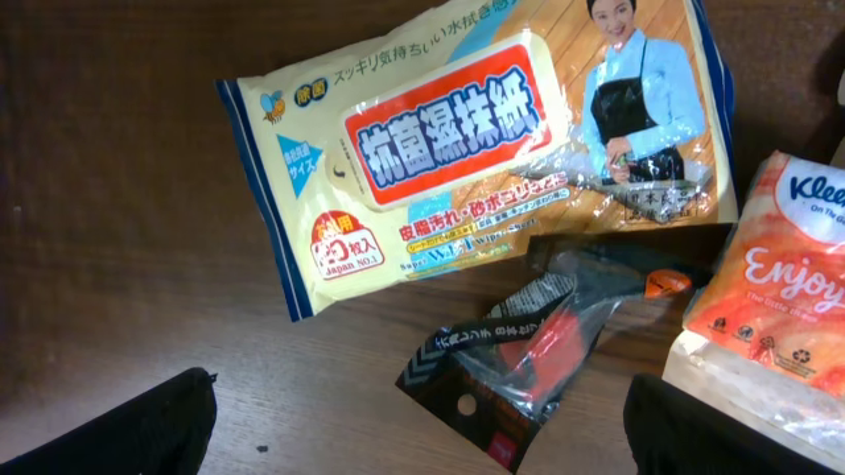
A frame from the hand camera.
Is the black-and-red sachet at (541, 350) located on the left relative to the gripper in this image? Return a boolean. false
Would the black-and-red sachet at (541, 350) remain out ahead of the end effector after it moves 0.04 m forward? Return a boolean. true
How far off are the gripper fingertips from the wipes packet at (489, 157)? Estimated at 11.7 cm.
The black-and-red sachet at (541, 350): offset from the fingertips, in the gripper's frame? The gripper should go 5.1 cm to the right, 4.7 cm down and 7.2 cm forward.
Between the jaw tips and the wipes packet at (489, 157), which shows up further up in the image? In the image, the wipes packet at (489, 157) appears further up.
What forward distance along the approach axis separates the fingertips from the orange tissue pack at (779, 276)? The orange tissue pack at (779, 276): 5.8 cm.
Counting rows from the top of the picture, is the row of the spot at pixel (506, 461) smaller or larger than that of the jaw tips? The row number is larger for the spot at pixel (506, 461).
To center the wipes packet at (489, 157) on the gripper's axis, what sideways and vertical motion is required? To line the gripper up with the wipes packet at (489, 157) in its own frame, it should move 3.0 cm to the right and 2.5 cm up.
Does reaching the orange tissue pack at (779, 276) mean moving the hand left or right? right
